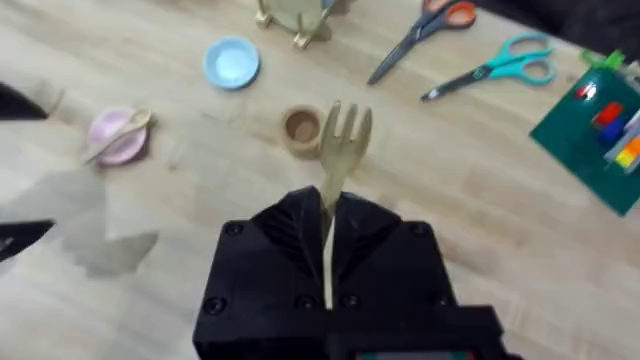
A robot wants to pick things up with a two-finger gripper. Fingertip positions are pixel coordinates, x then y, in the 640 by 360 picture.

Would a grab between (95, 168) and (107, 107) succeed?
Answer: Yes

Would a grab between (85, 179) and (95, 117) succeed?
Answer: No

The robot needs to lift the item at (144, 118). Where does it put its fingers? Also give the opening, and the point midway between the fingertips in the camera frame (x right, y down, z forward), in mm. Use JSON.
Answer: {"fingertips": [[107, 166], [134, 108]], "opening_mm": 90, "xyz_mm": [-286, -53, 513]}

